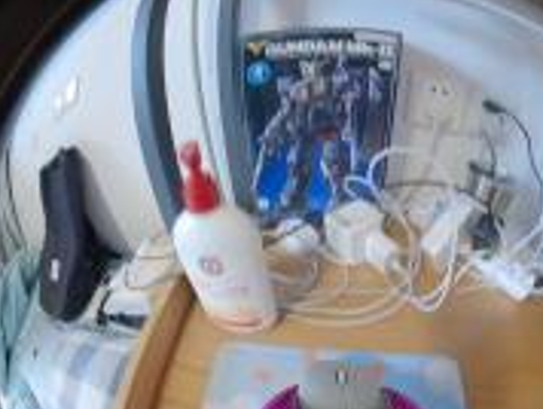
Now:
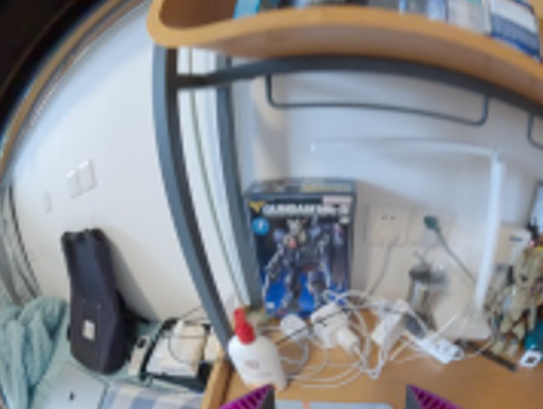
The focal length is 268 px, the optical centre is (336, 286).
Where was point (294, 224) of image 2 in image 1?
[309, 67]
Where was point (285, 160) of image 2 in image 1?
[301, 14]
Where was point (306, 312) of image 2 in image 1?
[317, 214]
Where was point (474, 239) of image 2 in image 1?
[538, 146]
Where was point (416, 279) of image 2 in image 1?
[479, 173]
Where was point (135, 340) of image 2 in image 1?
[101, 277]
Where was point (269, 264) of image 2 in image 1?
[267, 130]
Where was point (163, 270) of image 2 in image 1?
[134, 181]
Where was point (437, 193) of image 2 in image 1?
[498, 76]
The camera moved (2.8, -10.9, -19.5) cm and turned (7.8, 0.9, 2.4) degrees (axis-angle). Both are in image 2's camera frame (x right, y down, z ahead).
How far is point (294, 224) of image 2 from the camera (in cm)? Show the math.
In image 1: (309, 67)
Lens distortion: too large to triangulate
Depth by eye ≈ 45.2 cm
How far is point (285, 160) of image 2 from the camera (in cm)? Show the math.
In image 1: (301, 14)
Lens distortion: too large to triangulate
Depth by eye ≈ 45.2 cm
